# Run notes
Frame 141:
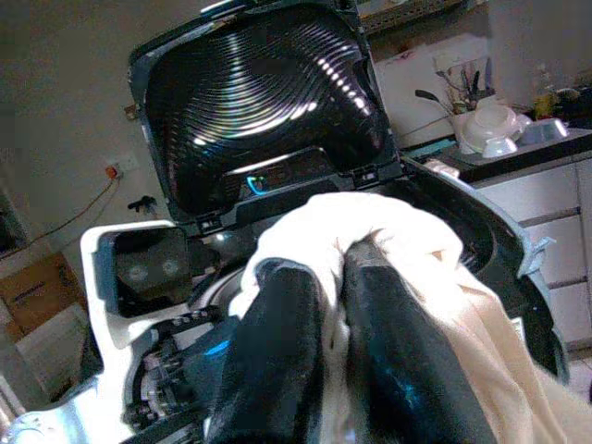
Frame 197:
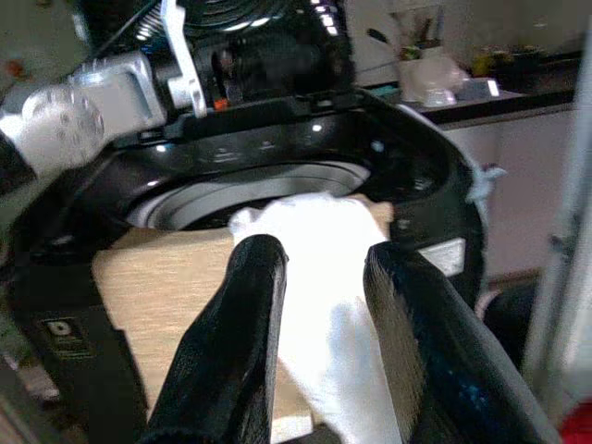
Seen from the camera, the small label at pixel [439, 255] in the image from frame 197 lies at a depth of 46.2 centimeters.
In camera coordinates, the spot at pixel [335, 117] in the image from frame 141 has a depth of 73.9 centimeters.
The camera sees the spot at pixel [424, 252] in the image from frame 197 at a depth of 45.5 centimeters.
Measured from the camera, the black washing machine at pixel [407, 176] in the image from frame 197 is 50.2 centimeters away.
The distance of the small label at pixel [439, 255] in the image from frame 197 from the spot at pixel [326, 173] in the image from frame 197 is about 43.0 centimeters.
